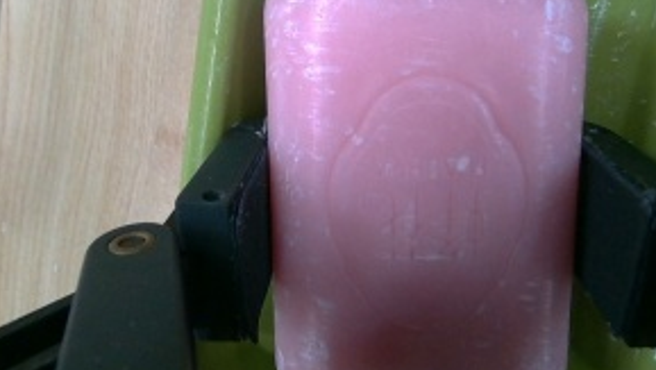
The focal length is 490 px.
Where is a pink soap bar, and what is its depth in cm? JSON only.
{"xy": [427, 55], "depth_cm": 7.2}
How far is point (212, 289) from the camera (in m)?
0.072
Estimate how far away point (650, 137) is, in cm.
8.5
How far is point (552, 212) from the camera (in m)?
0.078
